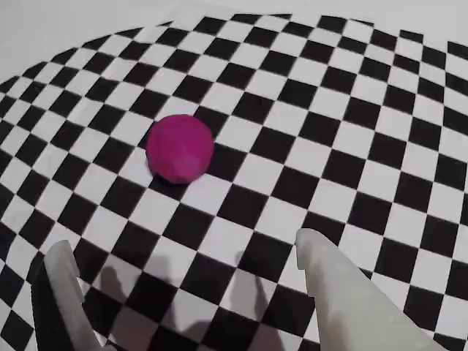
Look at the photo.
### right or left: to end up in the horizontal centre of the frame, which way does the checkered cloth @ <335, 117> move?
left

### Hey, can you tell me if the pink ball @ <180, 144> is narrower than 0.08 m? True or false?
true

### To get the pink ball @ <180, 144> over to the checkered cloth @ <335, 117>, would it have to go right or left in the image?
right

